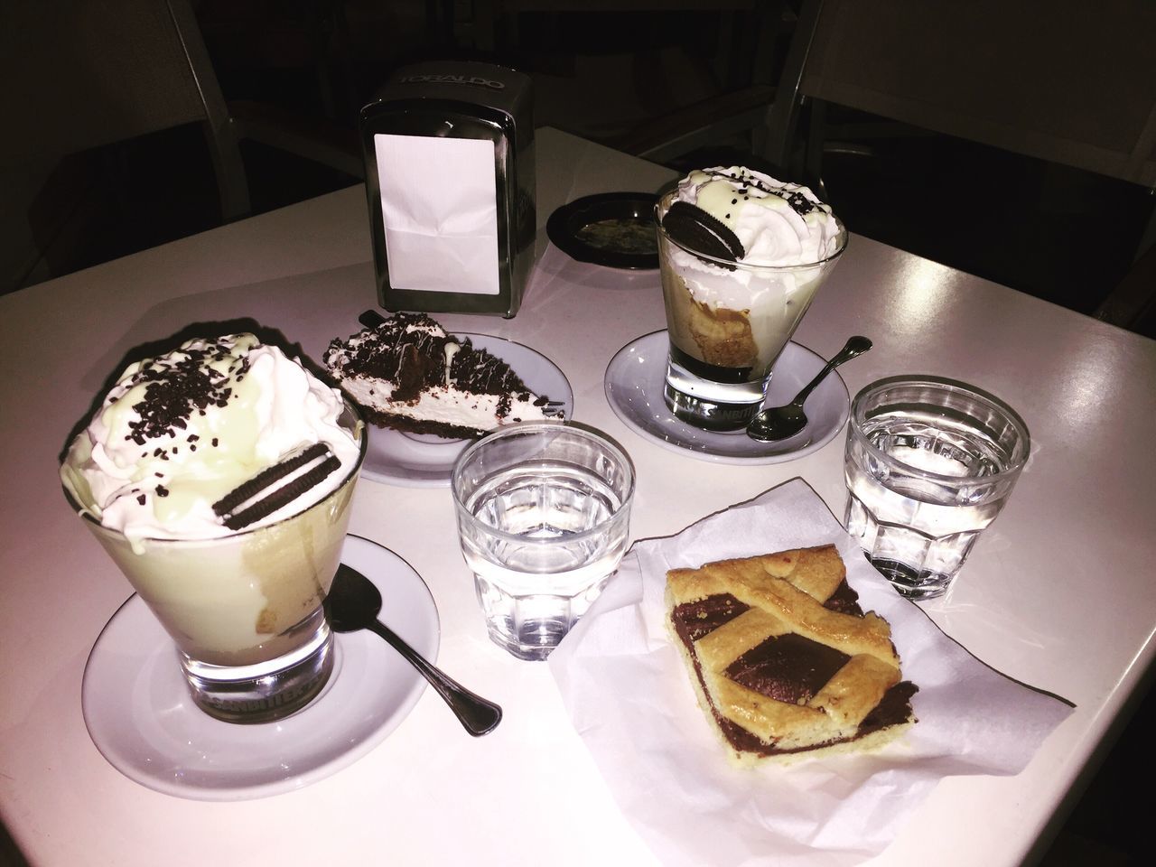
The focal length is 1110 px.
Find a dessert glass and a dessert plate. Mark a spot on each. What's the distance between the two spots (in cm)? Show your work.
Dessert glass: pixel (246, 600), depth: about 37.7 cm
Dessert plate: pixel (265, 751), depth: about 38.6 cm
Gap across the image: about 5.4 cm
Depth gap = 38.6 - 37.7 = 0.9 cm
Distance = sqrt(gap across the image^2 + depth gap^2) = sqrt(5.4^2 + 0.9^2) = 5.5 cm
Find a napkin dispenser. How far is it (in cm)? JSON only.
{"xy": [452, 186], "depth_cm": 60.0}
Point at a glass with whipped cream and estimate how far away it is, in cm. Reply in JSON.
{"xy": [227, 515], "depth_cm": 35.7}
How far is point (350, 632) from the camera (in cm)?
42.6
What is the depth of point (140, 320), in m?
0.621
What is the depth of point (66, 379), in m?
0.569
